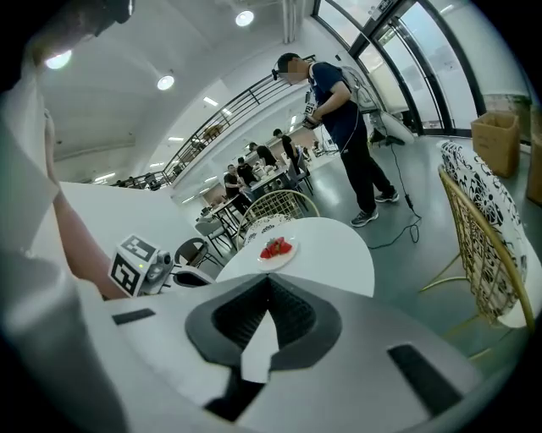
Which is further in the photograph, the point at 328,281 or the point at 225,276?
the point at 225,276

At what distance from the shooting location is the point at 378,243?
0.880 m

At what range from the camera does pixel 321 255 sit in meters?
0.287

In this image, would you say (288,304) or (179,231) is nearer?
(288,304)

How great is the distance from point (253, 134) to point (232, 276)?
503.3 cm

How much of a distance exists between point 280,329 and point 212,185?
5700 mm

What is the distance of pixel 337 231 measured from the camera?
321 mm

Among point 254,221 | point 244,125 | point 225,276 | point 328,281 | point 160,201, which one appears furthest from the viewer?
point 244,125

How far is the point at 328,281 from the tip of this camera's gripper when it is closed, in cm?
18.6

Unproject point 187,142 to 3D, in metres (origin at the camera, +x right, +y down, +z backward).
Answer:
(-3.369, -2.901, -4.308)

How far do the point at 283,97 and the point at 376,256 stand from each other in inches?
191.20

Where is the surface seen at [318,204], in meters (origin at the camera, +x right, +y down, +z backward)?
(0.833, -0.158, -2.143)

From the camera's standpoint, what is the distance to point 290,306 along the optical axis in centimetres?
7.0

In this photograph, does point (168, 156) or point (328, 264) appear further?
point (168, 156)

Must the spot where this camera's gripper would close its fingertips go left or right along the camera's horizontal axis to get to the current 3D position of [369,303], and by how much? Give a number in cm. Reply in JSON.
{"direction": "right", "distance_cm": 5.8}

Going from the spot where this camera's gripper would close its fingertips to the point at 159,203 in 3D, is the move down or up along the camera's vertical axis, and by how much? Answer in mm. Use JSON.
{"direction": "up", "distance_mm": 344}

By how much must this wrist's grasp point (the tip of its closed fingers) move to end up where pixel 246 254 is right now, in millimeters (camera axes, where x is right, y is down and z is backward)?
(-86, 110, -386)

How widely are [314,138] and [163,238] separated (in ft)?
21.029

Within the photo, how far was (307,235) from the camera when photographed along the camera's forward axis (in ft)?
1.249

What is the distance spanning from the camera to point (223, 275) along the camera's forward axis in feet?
1.438

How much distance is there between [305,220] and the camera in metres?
0.462

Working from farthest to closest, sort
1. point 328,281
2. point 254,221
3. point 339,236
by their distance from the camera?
point 254,221
point 339,236
point 328,281

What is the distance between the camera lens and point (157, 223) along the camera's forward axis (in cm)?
264.8

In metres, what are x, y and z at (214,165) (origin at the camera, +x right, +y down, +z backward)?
(-2.193, -1.905, -4.668)

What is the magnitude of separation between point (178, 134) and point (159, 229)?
3988 millimetres

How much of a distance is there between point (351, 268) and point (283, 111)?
508.7 cm

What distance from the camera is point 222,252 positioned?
254.6cm
